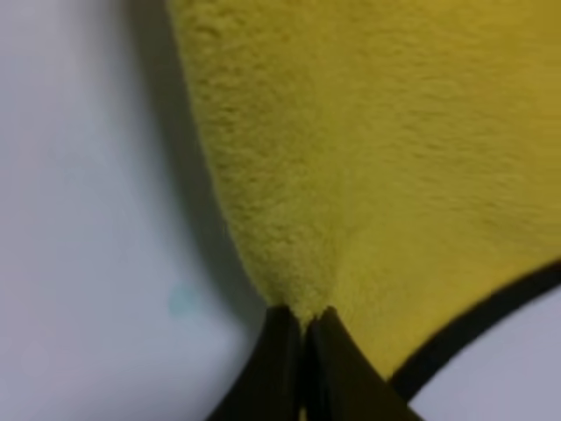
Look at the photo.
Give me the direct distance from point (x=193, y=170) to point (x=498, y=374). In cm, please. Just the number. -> 11.2
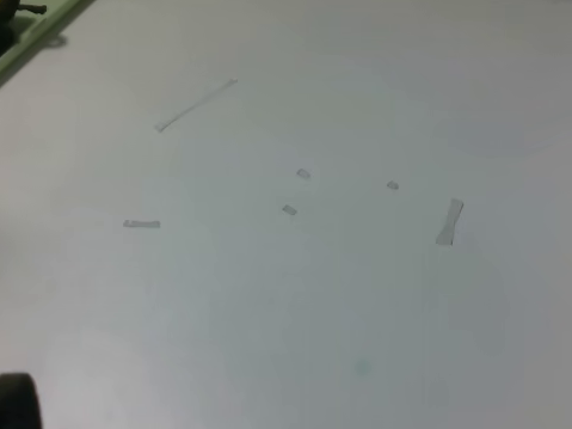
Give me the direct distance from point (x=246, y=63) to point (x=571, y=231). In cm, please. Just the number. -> 30.4
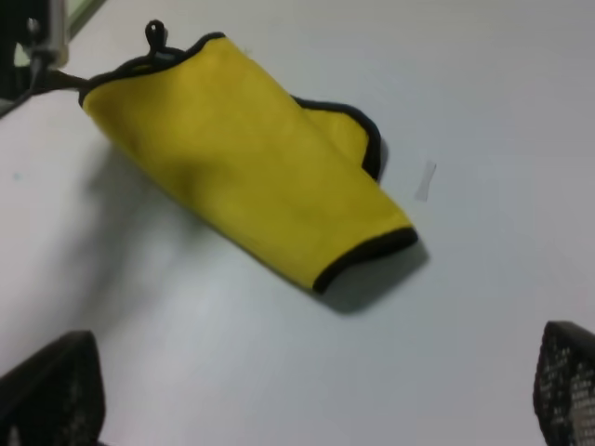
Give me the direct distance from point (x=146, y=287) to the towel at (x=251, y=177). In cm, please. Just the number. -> 11.8
